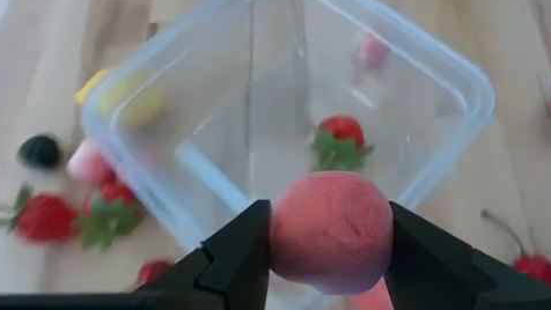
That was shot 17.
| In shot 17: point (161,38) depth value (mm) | 219 |
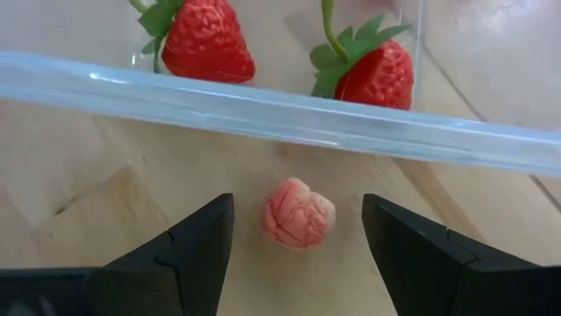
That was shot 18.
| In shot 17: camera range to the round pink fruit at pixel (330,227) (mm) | 87 |
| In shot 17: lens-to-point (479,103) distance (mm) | 183 |
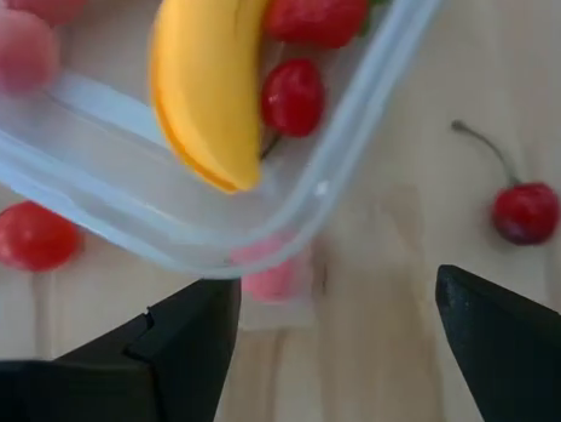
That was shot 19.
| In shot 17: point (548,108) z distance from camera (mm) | 253 |
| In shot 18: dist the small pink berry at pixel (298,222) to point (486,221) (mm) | 85 |
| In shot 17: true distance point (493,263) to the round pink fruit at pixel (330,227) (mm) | 34 |
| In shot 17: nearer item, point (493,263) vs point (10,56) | point (493,263) |
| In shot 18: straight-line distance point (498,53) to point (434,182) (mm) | 68 |
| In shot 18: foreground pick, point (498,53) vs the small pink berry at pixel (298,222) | small pink berry at pixel (298,222) |
